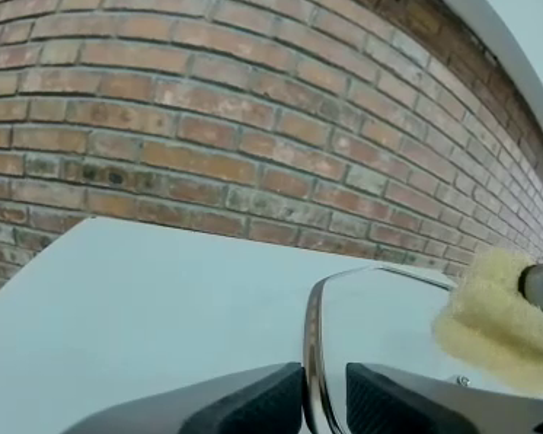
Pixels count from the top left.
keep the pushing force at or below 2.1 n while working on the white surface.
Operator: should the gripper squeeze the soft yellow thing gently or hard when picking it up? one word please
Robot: gently
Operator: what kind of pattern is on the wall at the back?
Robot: rows of reddish-brown bricks
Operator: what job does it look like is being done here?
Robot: it looks like a white surface is being wiped or cleaned.
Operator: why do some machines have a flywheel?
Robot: a flywheel stores spinning energy and helps keep the machine's speed steady.
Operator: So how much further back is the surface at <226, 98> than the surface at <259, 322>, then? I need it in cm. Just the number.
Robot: 20.0
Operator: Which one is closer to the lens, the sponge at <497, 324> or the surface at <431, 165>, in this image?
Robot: sponge at <497, 324>
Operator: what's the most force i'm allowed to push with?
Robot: you can push with up to 2.1 n.
